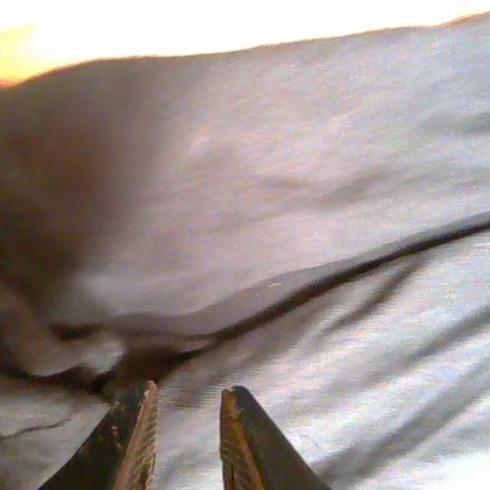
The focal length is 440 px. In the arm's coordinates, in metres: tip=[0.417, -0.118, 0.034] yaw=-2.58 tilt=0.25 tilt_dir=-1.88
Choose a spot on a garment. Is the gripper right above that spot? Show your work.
Garment: pixel (119, 199)
Where the gripper would land: (167, 332)
Offset right in the picture ≈ -0.012 m
Offset up in the picture ≈ 0.038 m
Picture right, in the arm's axes = (cos(yaw), sin(yaw)) = (cos(-2.58), sin(-2.58)) = (-0.846, -0.533)
Picture up, in the arm's axes = (-sin(yaw), cos(yaw)) = (0.533, -0.846)
Move = offset right * picture right + offset up * picture up = -0.012 * (-0.846, -0.533) + 0.038 * (0.533, -0.846) = (0.030, -0.026) m
Goal = tip + move = (0.417, -0.118) + (0.030, -0.026) = (0.447, -0.144) m
Length of the move = sqrt(0.030^2 + (-0.026)^2) = 0.040 m
Lined up (within 0.02 m)? 0.040 >= 0.02, so no
